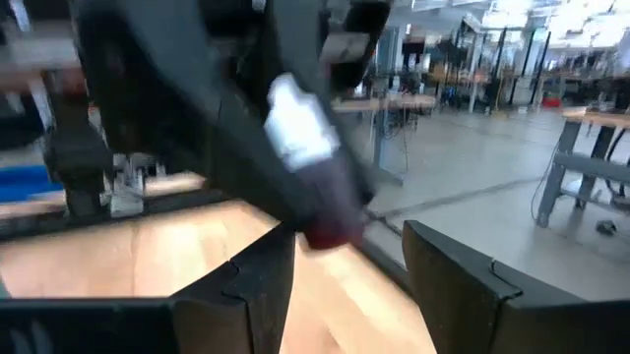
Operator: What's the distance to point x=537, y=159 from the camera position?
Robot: 148.2 inches
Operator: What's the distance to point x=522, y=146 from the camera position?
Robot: 169.2 inches
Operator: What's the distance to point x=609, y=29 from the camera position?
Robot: 190.0 inches
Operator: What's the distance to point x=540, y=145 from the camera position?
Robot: 171.5 inches
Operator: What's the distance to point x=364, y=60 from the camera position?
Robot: 6.9 inches
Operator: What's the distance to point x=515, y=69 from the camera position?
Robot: 213.8 inches
